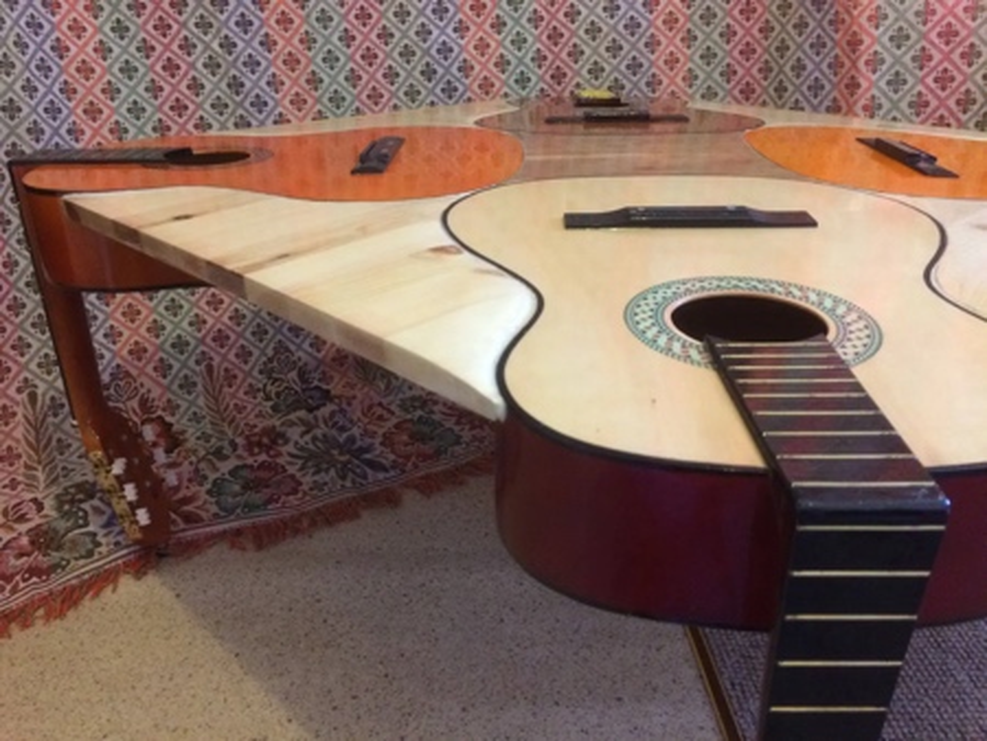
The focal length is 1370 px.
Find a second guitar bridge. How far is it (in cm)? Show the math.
Location: (687, 218)
Endpoints: (562, 220), (812, 218)
Size in the image = √((812 - 562)² + (220 - 218)²) = 250 px
True size ≈ 17.3 cm
Distance from the camera = focal length × true size / size in the image = 1370 × 17.3 / 250 = 94.8 cm
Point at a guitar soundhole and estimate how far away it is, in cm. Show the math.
Location: (746, 318)
Endpoints: (670, 316), (827, 327)
Size in the image = √((827 - 670)² + (327 - 316)²) = 157 px
True size ≈ 9.5 cm
Distance from the camera = focal length × true size / size in the image = 1370 × 9.5 / 157 = 82.9 cm
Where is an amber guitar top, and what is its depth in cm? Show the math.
Location: (310, 163)
Endpoints: (25, 180), (520, 158)
Size in the image = √((520 - 25)² + (180 - 158)²) = 495 px
True size ≈ 41.7 cm
Distance from the camera = focal length × true size / size in the image = 1370 × 41.7 / 495 = 115.4 cm
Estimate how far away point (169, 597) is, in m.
1.344
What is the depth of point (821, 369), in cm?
71.0
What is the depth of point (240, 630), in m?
1.289
